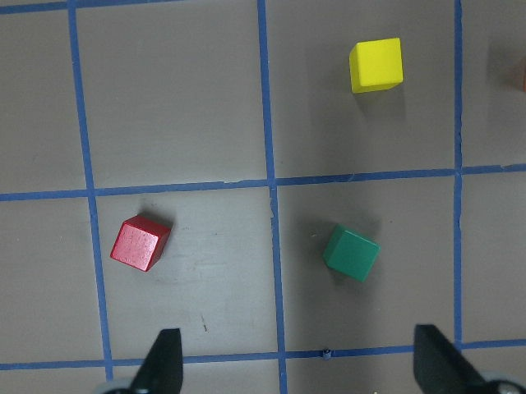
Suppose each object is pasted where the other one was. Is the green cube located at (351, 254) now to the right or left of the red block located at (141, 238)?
Left
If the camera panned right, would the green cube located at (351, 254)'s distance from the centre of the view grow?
No
